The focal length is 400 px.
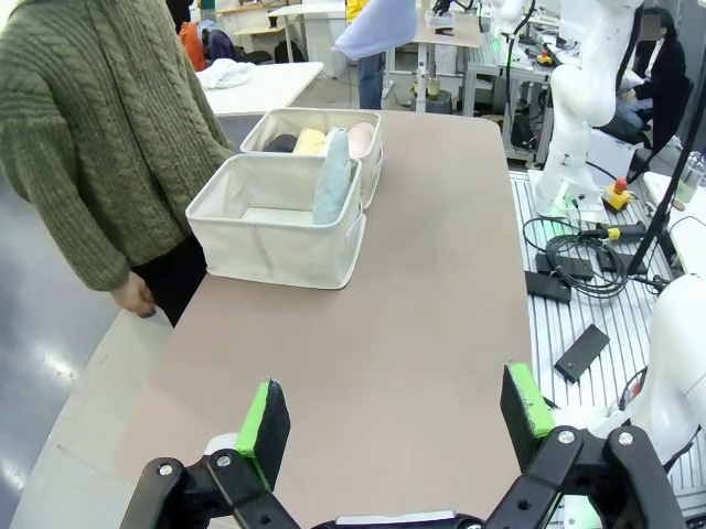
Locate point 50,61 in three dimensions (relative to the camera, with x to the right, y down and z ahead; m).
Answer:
(-0.465, -0.321, 0.431)

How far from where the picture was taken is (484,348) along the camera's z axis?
597 mm

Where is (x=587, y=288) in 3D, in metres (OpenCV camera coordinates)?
(0.547, 0.046, 0.811)

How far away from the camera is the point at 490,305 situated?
0.653 metres

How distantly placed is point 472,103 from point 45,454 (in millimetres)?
3052

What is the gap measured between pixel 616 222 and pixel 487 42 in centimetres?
214.6

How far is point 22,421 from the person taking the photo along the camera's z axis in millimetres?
1370

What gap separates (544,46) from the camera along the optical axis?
2286 millimetres

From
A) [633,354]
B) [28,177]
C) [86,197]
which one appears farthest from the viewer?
[633,354]

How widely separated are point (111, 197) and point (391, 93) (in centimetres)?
373.9

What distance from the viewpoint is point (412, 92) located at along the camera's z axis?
3727mm

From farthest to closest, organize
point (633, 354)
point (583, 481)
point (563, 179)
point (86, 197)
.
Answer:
point (563, 179), point (633, 354), point (86, 197), point (583, 481)

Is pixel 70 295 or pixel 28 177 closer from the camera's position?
pixel 28 177

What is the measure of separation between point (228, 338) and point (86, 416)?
52.65 inches

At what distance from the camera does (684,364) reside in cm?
32.3

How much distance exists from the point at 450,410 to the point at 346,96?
3.799m

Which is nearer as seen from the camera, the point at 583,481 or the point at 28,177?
the point at 583,481

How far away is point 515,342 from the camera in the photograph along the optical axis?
0.600 metres

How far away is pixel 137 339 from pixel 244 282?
131.9 centimetres

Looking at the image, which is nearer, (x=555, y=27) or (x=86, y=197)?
(x=86, y=197)

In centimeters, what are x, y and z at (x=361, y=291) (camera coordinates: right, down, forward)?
(1.9, 4.0, 69.2)

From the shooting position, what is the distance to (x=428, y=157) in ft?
3.275

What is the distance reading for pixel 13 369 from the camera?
158.0cm
